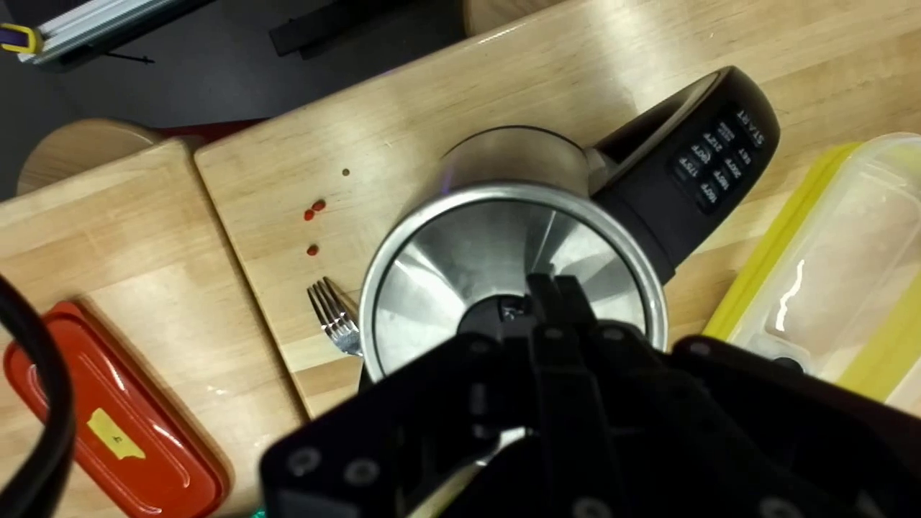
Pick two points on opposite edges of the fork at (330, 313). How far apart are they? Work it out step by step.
Physical size ≈ 7.0 cm
Opposite edges: (313, 284), (356, 356)
Size in the image = √((356 - 313)² + (356 - 284)²) = 84 px
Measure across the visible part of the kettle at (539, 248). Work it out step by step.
Physical size ≈ 14.9 cm
Opposite edges: (361, 295), (743, 195)
Size in the image = √((743 - 361)² + (295 - 195)²) = 395 px
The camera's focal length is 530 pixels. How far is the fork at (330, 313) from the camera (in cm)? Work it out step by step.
Depth = focal length · physical size / size in the image = 530 · 7.0 / 84 = 44.2 cm
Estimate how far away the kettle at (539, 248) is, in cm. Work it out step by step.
Depth = focal length · physical size / size in the image = 530 · 14.9 / 395 = 20.0 cm
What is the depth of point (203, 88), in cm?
140.4
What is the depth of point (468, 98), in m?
0.390
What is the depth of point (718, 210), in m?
0.193
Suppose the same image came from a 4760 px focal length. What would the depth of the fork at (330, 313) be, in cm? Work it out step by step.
Depth = focal length · physical size / size in the image = 4760 · 7.0 / 84 = 396.7 cm
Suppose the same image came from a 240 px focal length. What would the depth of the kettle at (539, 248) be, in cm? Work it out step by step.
Depth = focal length · physical size / size in the image = 240 · 14.9 / 395 = 9.1 cm
